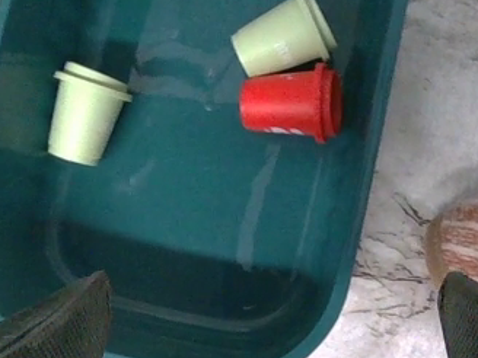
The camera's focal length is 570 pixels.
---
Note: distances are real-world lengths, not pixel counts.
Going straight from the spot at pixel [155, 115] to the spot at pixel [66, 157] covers 5 cm.
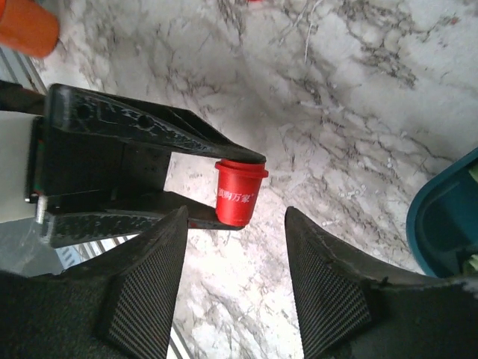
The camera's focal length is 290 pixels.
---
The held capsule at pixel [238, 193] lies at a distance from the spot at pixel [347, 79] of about 20 cm.
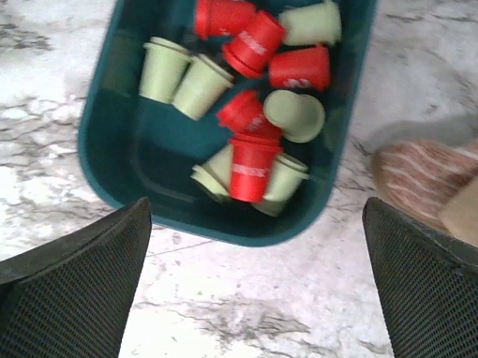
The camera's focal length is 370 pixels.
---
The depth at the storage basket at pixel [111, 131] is 26 cm.
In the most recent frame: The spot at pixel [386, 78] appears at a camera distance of 29 cm.
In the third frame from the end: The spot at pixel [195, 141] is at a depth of 29 cm.
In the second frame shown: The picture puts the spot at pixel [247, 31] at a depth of 36 cm.
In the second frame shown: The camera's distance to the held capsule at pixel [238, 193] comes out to 19 cm.
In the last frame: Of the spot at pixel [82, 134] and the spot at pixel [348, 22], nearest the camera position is the spot at pixel [82, 134].
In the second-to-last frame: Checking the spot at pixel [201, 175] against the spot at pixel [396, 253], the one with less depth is the spot at pixel [396, 253].
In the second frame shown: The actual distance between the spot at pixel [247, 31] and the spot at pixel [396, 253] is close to 30 cm.
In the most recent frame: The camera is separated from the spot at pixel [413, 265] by 10 cm.
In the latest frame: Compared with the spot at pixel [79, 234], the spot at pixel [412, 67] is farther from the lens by 18 cm.
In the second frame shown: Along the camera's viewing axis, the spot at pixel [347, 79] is 31 cm out.
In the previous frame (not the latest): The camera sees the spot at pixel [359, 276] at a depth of 7 cm.
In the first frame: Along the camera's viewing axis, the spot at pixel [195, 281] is 28 cm out.
